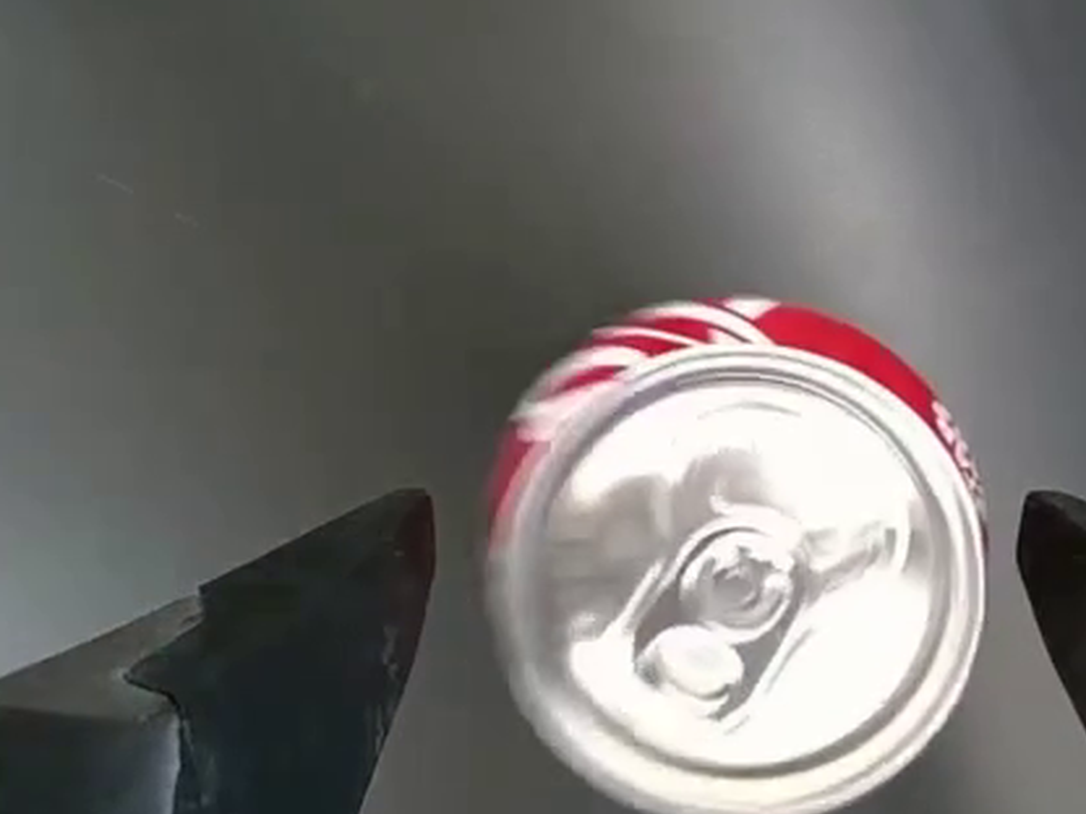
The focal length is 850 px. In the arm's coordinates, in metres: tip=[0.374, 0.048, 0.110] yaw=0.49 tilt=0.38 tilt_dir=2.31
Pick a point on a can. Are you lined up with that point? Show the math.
Can: at (734, 559)
Spot straight below the gripper: (727, 533)
Gap right in the picture ≈ 0.001 m
Gap up in the picture ≈ -0.003 m
Picture right, in the arm's axes = (cos(yaw), sin(yaw)) = (cos(0.49), sin(0.49)) = (0.882, 0.471)
Picture up, in the arm's axes = (-sin(yaw), cos(yaw)) = (-0.471, 0.882)
Move = gap right × picture right + gap up × picture up = 0.001 × (0.882, 0.471) + (-0.003) × (-0.471, 0.882) = (0.002, -0.002) m
New position = tip + move = (0.374, 0.048) + (0.002, -0.002) = (0.376, 0.046) m
Distance to move = √(0.002² + (-0.002)²) = 0.003 m
Lined up (within 0.02 m)? 0.003 < 0.02, so yes
